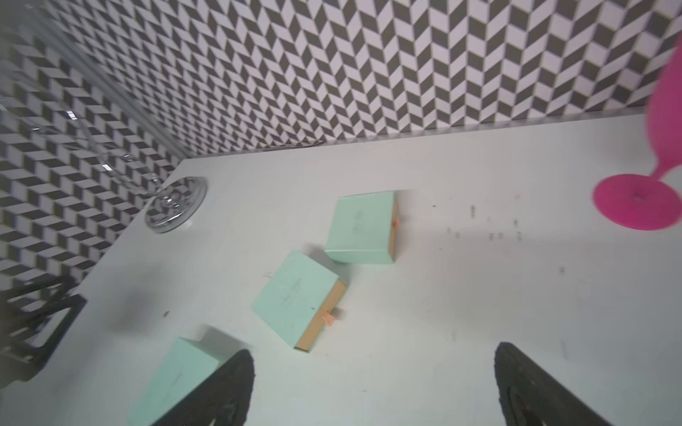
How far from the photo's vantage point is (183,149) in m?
0.714

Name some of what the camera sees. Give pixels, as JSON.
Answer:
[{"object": "pink goblet", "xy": [637, 201]}]

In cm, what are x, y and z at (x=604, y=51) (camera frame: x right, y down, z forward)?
(32.9, -19.9, 30.5)

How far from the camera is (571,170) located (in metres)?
0.311

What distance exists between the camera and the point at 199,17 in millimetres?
404

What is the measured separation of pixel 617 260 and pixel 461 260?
14.6 centimetres

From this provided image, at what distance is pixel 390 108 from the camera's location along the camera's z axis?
1.413 ft

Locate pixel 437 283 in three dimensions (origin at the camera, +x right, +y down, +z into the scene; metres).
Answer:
(0.107, 0.073, 0.283)

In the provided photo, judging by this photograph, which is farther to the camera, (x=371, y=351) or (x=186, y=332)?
(x=186, y=332)

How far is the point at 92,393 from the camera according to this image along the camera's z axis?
333mm

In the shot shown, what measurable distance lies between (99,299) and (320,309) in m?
0.450

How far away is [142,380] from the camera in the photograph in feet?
1.054

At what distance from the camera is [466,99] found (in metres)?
0.385

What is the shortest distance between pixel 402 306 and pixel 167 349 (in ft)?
1.092

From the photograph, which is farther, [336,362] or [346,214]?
[346,214]

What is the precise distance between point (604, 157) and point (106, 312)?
2.583 feet

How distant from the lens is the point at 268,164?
516 mm

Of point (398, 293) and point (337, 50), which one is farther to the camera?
point (337, 50)
